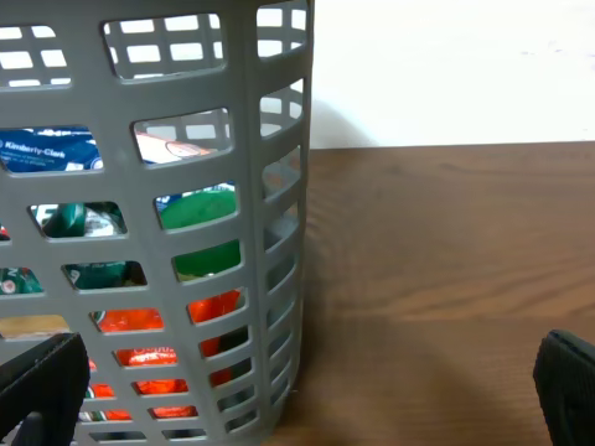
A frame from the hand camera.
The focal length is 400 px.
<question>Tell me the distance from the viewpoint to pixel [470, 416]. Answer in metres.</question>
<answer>0.252 metres.</answer>
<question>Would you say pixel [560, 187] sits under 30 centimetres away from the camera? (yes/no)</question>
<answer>No.</answer>
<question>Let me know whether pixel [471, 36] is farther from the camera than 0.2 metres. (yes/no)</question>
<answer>Yes.</answer>
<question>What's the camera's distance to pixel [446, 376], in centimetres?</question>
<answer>27.8 centimetres.</answer>
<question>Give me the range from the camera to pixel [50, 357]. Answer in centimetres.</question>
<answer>8.6 centimetres.</answer>
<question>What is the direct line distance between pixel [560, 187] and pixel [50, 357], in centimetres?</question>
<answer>55.3 centimetres.</answer>
